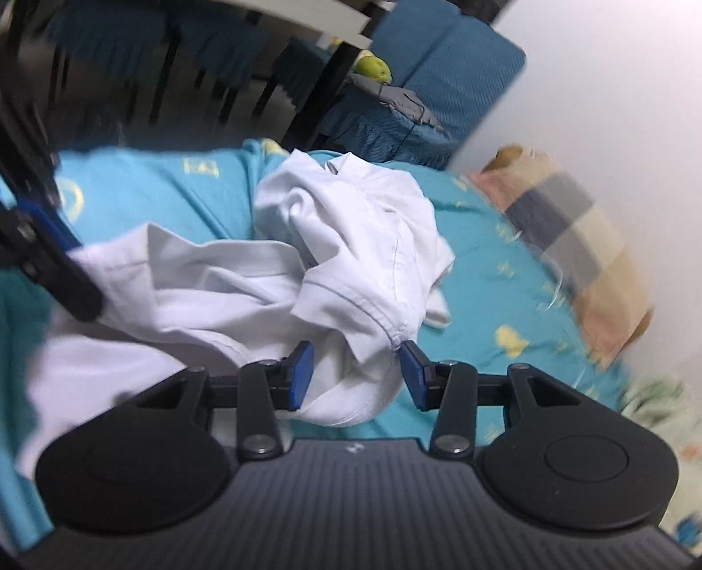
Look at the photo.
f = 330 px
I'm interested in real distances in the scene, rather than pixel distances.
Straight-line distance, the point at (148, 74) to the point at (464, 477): 50.4 inches.
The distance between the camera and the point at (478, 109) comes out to 45.2 inches.
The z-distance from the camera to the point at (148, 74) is 31.5 inches.
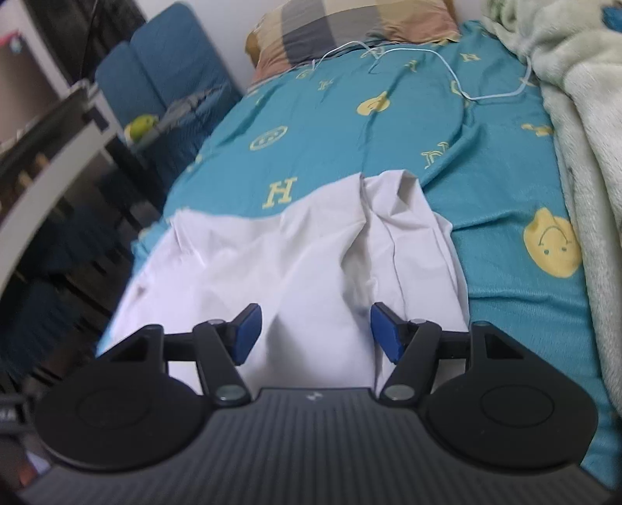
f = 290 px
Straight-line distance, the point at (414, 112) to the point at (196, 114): 33.6 inches.
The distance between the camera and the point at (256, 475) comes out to 1.4 inches.
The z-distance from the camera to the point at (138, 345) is 2.9 inches.
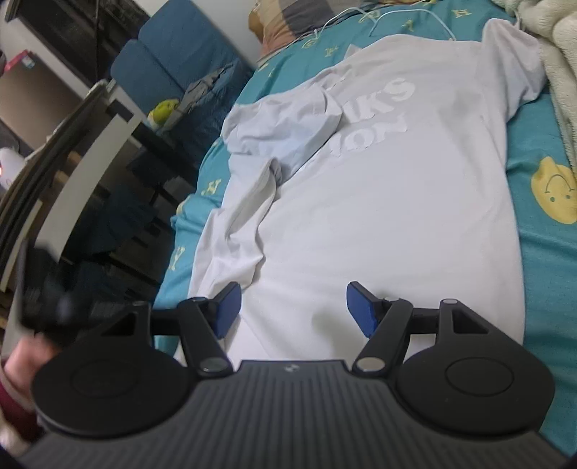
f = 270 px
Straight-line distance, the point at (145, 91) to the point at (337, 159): 57.4 inches.
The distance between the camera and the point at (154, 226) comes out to 58.5 inches.
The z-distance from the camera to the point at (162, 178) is 51.0 inches.
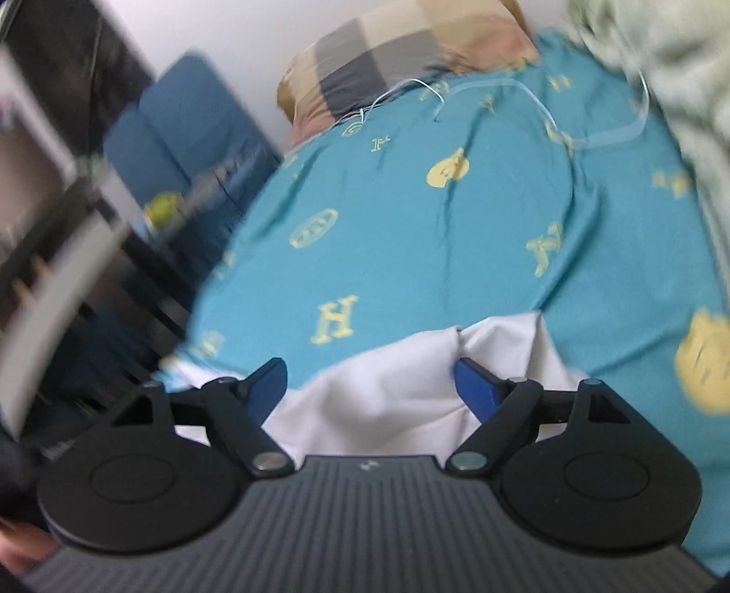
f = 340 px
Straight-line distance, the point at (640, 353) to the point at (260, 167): 45.2 inches.
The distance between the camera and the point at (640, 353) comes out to 6.4 inches.
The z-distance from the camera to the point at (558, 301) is 8.6 inches.
